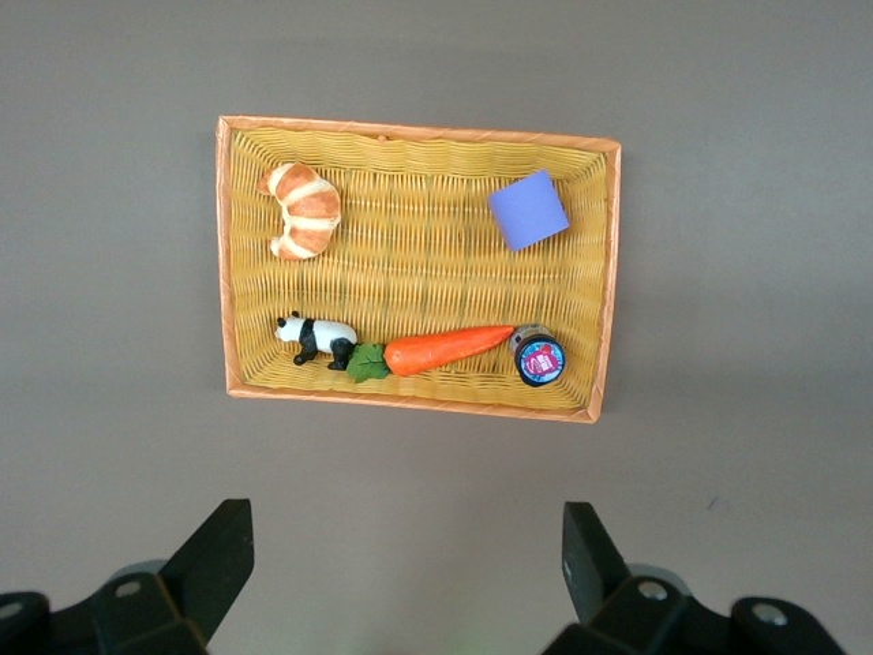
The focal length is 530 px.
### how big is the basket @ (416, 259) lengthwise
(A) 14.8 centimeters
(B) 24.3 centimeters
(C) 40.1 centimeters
C

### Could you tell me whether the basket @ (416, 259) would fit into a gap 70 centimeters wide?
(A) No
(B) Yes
B

